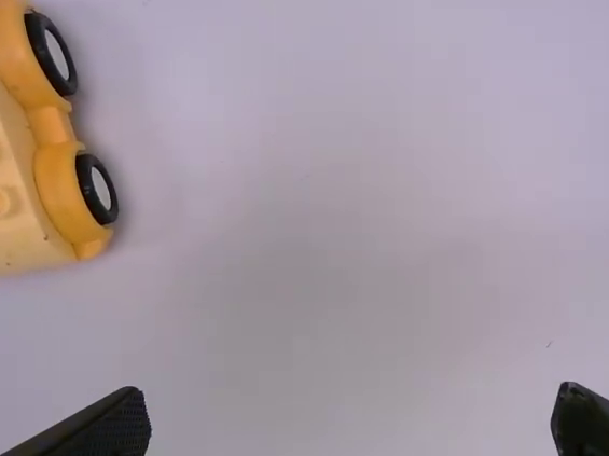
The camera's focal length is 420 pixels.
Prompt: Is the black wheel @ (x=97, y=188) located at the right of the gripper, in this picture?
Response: no

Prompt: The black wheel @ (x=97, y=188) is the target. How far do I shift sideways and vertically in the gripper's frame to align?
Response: 9.1 cm left; 2.8 cm up

